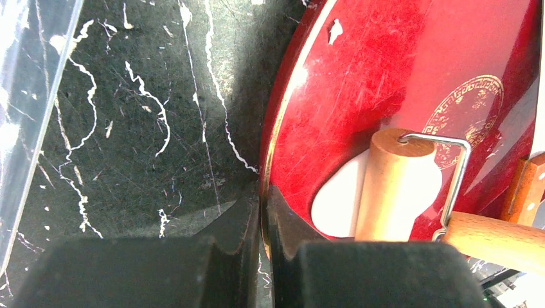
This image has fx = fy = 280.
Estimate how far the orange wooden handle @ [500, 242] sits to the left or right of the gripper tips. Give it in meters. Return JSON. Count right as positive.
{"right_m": 0.121}
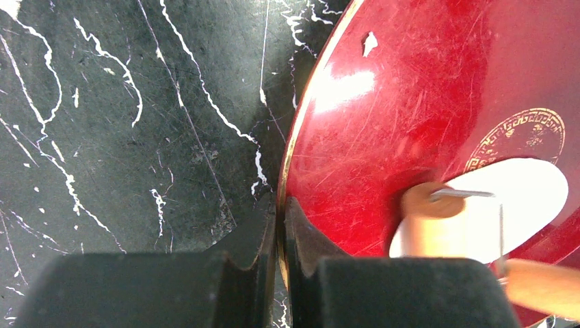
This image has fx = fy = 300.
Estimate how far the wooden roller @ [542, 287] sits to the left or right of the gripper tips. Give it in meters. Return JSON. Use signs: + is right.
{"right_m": 0.137}
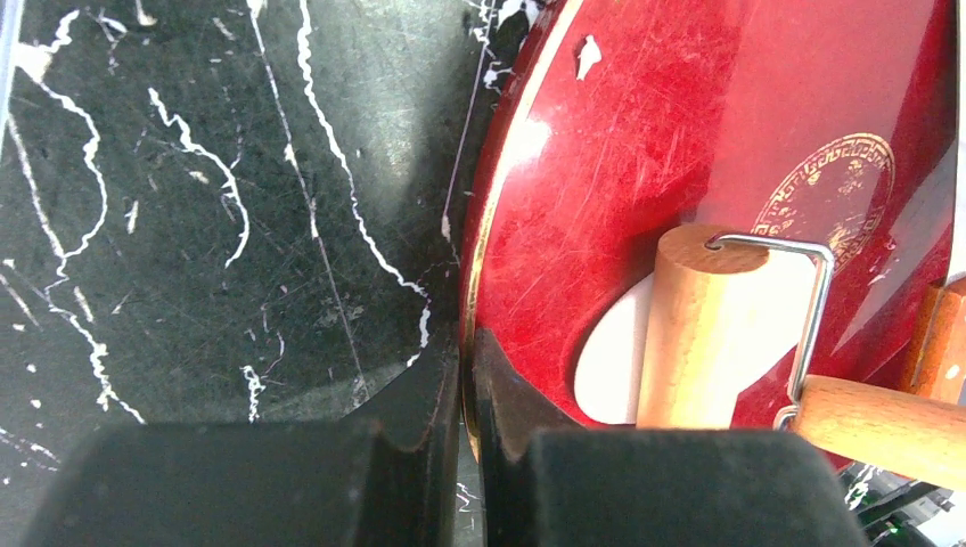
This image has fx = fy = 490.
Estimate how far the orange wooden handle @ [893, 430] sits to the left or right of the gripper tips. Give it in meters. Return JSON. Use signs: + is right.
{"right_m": 0.120}
